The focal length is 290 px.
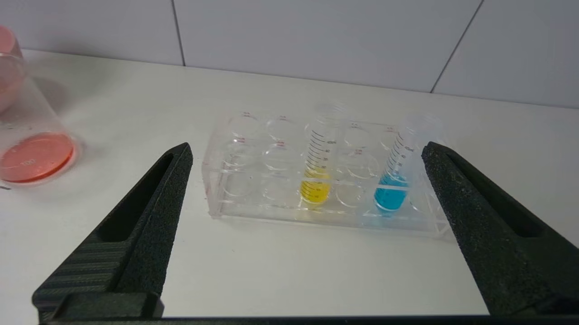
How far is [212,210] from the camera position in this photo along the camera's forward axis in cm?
30.4

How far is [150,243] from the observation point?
79 millimetres

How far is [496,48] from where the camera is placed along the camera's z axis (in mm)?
416

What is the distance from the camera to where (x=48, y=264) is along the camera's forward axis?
0.841ft

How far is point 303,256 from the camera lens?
284 millimetres

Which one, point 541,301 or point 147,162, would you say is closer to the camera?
point 541,301

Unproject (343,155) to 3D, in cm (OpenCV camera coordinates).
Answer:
(7.2, -0.7, 37.4)

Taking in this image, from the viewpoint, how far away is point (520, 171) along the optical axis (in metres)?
0.386

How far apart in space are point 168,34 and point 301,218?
32.9cm

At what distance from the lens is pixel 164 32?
0.422 meters

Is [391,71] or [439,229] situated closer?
[439,229]

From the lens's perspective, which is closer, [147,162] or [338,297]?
[338,297]

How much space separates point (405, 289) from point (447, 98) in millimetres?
337

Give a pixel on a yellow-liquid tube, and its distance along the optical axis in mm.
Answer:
(317, 163), 258 mm

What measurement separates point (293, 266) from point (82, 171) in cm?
25.4

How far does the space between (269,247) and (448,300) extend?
17.5 cm

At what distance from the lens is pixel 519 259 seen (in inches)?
2.70

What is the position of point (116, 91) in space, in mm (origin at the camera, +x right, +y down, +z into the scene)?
(-241, -97, 408)
